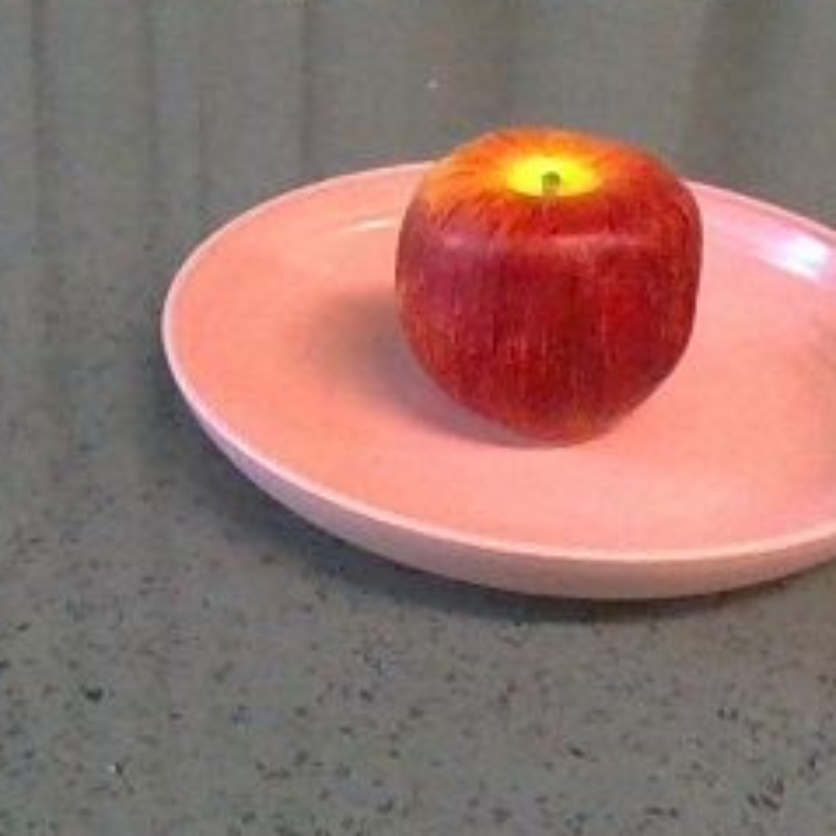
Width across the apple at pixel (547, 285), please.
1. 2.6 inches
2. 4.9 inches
1
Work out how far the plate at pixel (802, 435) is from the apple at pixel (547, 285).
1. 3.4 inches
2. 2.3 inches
1
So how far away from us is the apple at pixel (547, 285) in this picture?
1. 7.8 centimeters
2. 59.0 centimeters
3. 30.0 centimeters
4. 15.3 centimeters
3
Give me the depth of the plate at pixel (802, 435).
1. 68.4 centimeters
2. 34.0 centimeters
2
